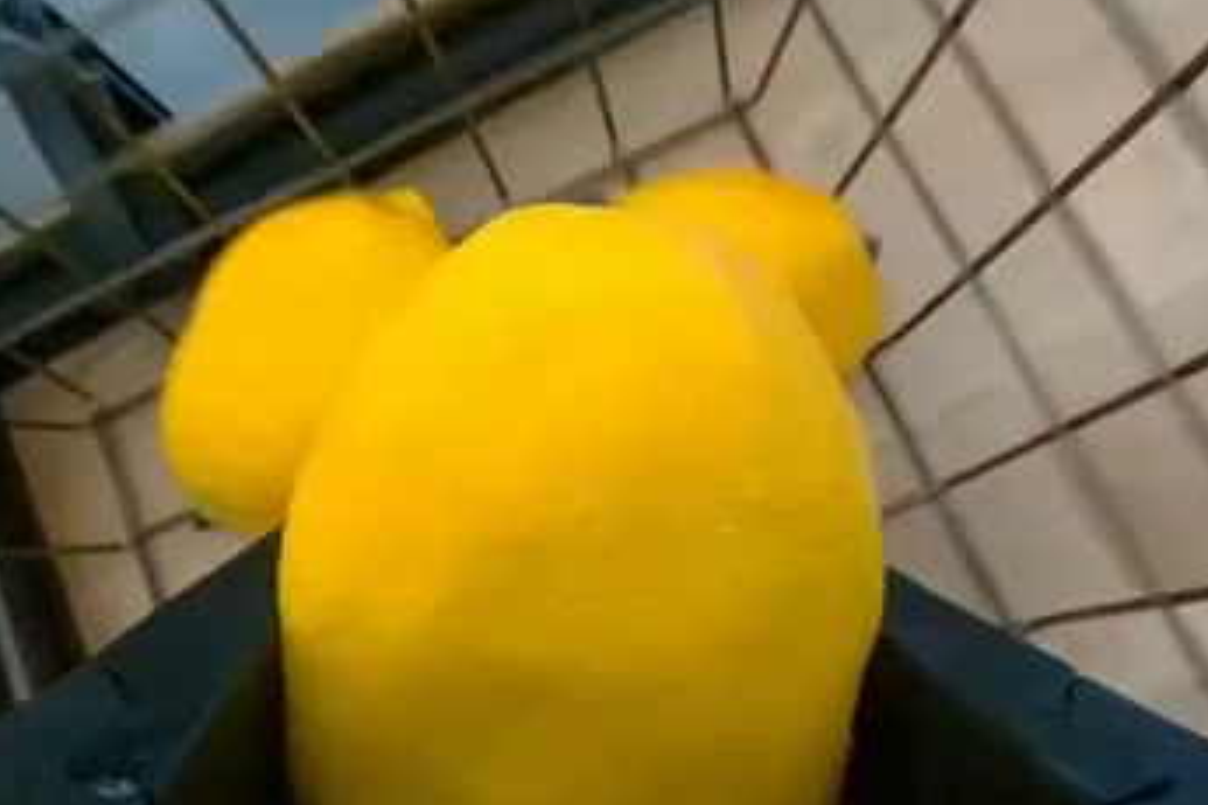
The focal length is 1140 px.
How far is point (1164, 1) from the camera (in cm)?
21.4
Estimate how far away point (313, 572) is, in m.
0.08
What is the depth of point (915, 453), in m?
0.21
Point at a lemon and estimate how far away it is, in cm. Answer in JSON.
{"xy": [579, 589], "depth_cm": 7.8}
